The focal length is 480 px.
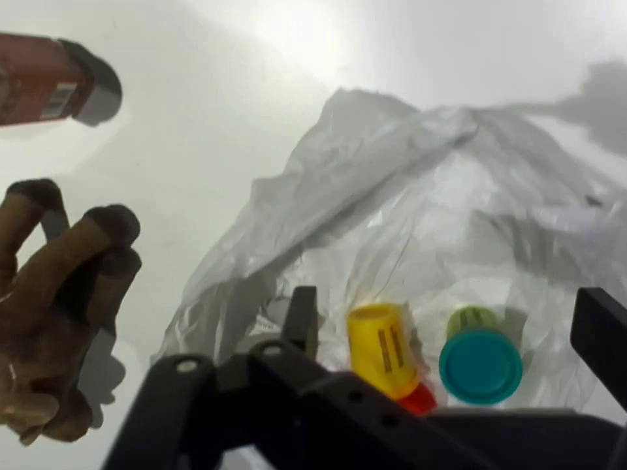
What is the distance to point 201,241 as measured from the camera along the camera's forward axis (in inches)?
14.94

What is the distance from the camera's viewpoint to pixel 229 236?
0.956 ft

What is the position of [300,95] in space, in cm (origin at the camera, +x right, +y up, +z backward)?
(-0.8, 9.4, -32.4)

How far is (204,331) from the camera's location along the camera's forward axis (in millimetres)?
307

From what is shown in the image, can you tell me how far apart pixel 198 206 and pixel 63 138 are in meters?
0.115

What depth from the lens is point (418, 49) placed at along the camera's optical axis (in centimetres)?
29.6

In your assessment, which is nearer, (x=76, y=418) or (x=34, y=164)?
(x=34, y=164)

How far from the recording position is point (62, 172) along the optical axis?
0.392 m

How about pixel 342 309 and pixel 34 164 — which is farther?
pixel 34 164

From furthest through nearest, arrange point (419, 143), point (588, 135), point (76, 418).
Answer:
point (76, 418), point (588, 135), point (419, 143)

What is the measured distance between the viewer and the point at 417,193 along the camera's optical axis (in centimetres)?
31.4

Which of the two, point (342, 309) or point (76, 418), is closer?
point (342, 309)

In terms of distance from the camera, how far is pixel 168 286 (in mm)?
401

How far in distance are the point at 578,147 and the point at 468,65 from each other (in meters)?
0.086

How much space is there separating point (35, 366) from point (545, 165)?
38.1cm

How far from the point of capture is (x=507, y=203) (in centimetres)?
29.4

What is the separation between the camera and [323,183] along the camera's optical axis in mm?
266

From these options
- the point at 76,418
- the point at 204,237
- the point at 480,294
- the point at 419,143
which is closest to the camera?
the point at 419,143

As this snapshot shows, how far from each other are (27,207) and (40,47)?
11.7cm

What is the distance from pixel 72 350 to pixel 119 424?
11.1 centimetres

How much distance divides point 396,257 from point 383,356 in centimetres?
6.8

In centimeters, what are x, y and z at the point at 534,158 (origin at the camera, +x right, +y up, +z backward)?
(12.5, 4.3, -26.1)

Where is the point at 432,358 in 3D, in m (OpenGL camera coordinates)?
(0.089, -0.092, -0.351)
